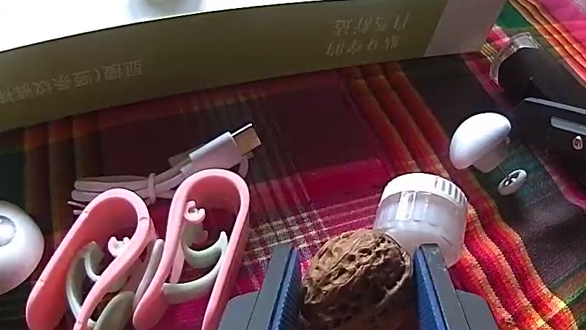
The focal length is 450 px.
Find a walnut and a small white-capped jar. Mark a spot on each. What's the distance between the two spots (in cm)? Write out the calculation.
Walnut: at (357, 284), depth ≈ 10.5 cm
Small white-capped jar: at (422, 208), depth ≈ 12.2 cm
Gap in the image plane ≈ 2.4 cm
Depth gap = 12.2 - 10.5 = 1.7 cm
Distance = sqrt(gap in the image plane^2 + depth gap^2) = sqrt(2.4^2 + 1.7^2) = 2.9 cm
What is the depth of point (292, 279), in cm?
10.2
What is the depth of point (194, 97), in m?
0.162
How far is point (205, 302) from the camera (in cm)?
11.6
